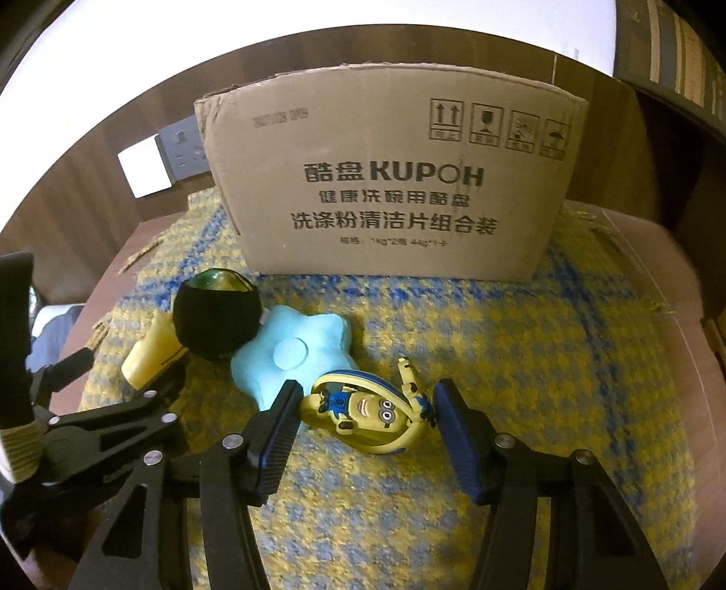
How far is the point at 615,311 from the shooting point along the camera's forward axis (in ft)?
0.581

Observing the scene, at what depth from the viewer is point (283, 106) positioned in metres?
0.126

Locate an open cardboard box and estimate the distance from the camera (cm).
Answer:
[392,192], 16.2 cm

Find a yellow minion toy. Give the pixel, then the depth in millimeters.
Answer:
(369, 413), 97 millimeters

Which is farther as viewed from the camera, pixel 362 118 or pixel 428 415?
pixel 362 118

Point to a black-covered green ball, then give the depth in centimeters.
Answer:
[217, 316], 14.9 centimeters

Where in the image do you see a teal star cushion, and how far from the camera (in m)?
(289, 353), 0.155 m

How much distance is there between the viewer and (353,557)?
9.7 centimetres

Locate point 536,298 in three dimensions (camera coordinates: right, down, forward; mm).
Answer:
(134, 1, 193)

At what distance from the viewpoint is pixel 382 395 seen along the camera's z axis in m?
0.100

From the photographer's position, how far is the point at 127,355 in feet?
0.611

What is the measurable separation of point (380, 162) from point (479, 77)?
0.073m

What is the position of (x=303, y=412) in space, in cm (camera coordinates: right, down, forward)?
(-2.3, 4.4, 10.0)

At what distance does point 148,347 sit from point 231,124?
153 mm

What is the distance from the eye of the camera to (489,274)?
20.1cm

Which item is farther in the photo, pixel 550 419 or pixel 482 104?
pixel 550 419

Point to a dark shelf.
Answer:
(680, 48)

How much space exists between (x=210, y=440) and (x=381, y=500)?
0.106 metres

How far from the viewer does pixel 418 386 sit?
104 millimetres

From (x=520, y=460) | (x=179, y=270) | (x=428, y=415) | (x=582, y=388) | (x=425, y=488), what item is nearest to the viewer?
(x=520, y=460)

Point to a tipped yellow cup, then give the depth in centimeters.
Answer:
(150,355), 15.5 centimeters

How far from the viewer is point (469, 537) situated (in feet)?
0.320

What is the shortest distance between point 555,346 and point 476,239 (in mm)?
93
